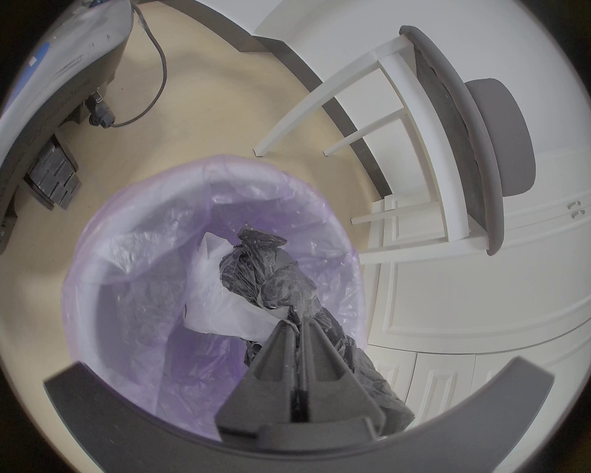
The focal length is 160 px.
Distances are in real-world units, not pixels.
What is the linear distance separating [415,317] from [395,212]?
0.386 meters

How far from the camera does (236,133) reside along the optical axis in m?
0.366

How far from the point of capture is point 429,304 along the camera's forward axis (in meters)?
0.413

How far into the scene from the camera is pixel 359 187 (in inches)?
33.09

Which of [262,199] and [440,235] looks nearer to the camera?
[262,199]

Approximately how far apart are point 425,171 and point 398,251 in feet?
1.185

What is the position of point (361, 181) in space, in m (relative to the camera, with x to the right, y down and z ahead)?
(0.395, -0.332, 0.890)

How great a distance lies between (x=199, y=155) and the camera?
0.292 m

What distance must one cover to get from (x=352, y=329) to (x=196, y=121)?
503 mm

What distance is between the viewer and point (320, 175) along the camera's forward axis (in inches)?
23.42

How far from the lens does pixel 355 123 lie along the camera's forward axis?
788 millimetres

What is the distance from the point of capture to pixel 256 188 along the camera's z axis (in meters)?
0.107

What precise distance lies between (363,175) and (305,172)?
1.948 ft

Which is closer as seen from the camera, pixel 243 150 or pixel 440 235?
pixel 243 150

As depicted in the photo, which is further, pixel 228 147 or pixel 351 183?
pixel 351 183

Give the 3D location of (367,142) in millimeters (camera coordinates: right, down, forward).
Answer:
(444, -577, 840)

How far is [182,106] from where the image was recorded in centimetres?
26.6

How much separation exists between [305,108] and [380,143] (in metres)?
0.804

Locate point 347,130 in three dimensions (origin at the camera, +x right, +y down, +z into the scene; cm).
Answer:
(32.2, -65.3, 84.4)

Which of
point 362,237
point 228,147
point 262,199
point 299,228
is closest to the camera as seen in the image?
point 262,199

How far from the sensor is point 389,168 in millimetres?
916

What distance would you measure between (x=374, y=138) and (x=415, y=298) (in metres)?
0.877

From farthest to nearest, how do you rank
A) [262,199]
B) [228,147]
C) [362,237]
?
[362,237]
[228,147]
[262,199]
